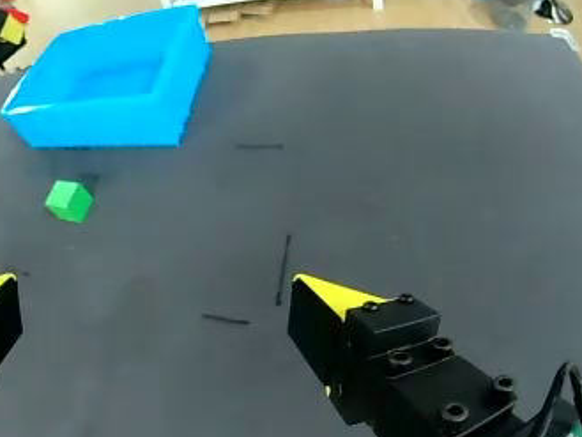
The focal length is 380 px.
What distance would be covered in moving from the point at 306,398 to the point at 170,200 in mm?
211

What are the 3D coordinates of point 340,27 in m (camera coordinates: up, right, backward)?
(0.850, 0.278, -1.574)

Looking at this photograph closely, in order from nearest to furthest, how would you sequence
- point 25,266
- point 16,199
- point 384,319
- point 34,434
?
point 384,319
point 34,434
point 25,266
point 16,199

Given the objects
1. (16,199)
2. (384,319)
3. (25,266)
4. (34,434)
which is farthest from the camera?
(16,199)

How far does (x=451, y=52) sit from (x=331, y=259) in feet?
0.932

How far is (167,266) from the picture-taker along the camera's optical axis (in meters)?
0.297

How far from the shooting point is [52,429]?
0.223 metres

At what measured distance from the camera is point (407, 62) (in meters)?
0.381

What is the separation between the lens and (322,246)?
0.957ft

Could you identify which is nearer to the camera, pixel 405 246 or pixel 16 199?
pixel 405 246

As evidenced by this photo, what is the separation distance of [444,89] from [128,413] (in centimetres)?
40.5

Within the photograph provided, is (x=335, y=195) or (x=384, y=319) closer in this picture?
(x=384, y=319)

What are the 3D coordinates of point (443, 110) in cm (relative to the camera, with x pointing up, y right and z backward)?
(9.6, 15.7, -34.2)

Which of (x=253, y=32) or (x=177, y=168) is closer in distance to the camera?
(x=177, y=168)

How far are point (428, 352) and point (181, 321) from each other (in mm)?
227

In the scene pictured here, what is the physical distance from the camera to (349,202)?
0.308 metres

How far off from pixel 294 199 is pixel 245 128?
100mm

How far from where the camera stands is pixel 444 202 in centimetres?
29.6

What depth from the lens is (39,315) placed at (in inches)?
10.91

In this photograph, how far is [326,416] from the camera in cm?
22.7

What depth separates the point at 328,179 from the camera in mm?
322

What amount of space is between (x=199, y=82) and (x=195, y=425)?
13.86 inches

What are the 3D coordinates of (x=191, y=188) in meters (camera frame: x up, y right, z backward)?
(0.027, -0.091, -0.335)
